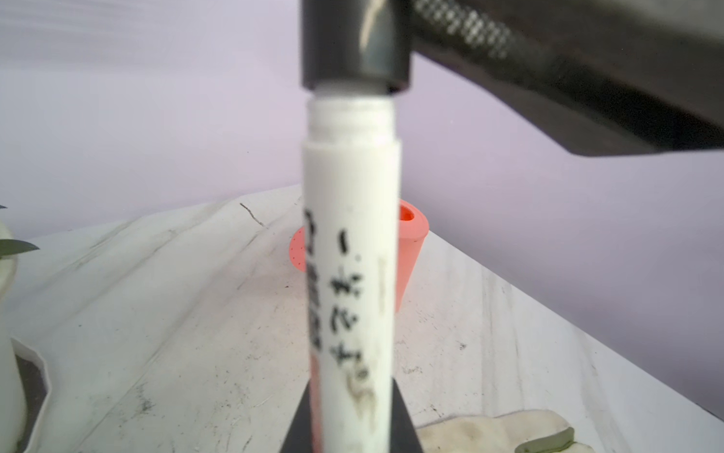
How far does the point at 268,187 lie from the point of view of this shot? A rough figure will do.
roughly 23 in

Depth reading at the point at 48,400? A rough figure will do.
roughly 10 in

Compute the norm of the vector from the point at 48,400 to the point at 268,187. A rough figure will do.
roughly 16 in

